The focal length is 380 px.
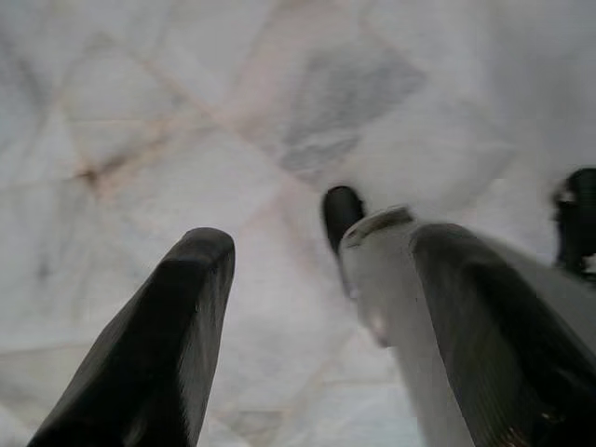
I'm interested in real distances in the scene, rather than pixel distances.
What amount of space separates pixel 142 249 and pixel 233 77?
32.6 centimetres

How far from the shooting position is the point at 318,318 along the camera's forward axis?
25.12 inches

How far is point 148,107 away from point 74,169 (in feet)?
0.569

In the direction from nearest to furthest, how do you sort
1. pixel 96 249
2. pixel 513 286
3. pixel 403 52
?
pixel 513 286, pixel 403 52, pixel 96 249

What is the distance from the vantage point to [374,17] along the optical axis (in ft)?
1.854

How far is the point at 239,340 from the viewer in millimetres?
663

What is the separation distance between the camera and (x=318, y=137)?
59.5cm

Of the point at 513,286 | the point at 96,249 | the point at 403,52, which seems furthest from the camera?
the point at 96,249

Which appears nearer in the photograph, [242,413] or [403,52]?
[403,52]

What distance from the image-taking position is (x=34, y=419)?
2.553 feet

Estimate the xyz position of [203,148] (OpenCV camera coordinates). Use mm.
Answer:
(-159, -121, 617)

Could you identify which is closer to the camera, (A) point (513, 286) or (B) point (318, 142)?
(A) point (513, 286)

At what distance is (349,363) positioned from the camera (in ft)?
2.099

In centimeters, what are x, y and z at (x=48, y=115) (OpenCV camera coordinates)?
(-43.3, -18.4, 64.6)

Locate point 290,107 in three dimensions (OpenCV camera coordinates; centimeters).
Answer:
(-1.8, -18.1, 59.3)

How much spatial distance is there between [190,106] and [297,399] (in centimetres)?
53.0

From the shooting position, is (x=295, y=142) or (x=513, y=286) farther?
(x=295, y=142)

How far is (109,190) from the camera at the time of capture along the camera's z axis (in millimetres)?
648

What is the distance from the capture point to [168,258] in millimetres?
80

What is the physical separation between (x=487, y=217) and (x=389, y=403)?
13.74 inches

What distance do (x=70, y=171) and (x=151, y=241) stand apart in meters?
0.187

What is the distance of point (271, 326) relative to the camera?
0.650 metres
